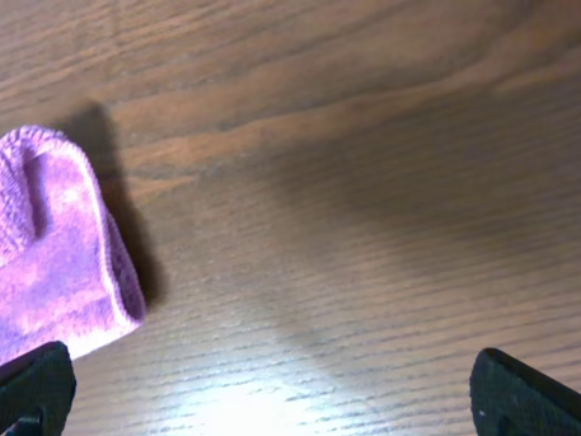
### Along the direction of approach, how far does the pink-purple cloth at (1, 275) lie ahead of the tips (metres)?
Around 0.12 m to go.

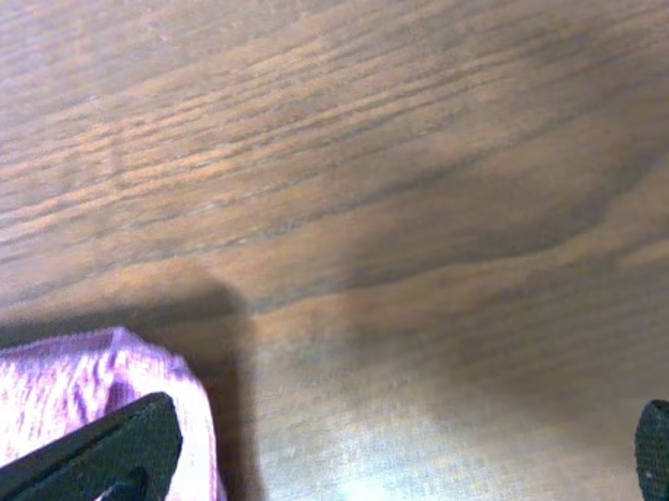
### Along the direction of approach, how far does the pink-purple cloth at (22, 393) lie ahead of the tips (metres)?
Around 0.06 m to go.

